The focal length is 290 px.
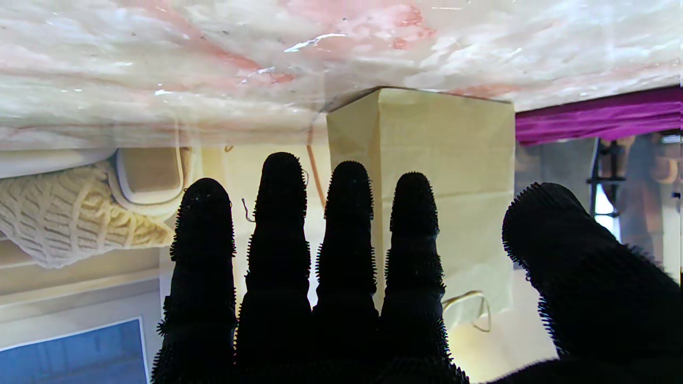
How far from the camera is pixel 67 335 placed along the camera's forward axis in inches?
17.07

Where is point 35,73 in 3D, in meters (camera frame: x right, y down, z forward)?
(-0.201, -0.081, 0.190)

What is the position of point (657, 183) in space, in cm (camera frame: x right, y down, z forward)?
(152.2, -5.8, 135.7)

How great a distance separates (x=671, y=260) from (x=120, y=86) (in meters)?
2.130

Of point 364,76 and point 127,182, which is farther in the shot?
point 127,182

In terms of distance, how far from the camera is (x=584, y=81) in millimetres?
290

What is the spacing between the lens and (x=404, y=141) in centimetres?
28.4

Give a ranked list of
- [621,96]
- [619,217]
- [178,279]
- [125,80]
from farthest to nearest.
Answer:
[619,217] → [621,96] → [125,80] → [178,279]

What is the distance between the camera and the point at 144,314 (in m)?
0.485

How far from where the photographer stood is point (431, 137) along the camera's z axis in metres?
0.299

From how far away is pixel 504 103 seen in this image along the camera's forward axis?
35.6 cm

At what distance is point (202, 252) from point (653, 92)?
0.524 m

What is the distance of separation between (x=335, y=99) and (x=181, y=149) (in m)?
0.404

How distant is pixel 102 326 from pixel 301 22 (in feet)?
1.800

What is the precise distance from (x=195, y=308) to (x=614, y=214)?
1675 mm

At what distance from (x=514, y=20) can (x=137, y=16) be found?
200mm

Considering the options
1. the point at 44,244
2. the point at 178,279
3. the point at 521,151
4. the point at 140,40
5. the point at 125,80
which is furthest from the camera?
the point at 521,151

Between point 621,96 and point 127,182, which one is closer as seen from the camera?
point 621,96

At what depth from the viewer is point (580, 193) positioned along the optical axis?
3.103 ft

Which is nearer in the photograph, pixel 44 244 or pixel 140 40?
pixel 140 40

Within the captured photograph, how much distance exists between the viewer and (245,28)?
15.6cm

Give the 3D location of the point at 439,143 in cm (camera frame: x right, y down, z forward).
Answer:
(10.7, -5.4, 30.4)

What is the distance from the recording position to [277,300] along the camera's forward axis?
0.089 meters
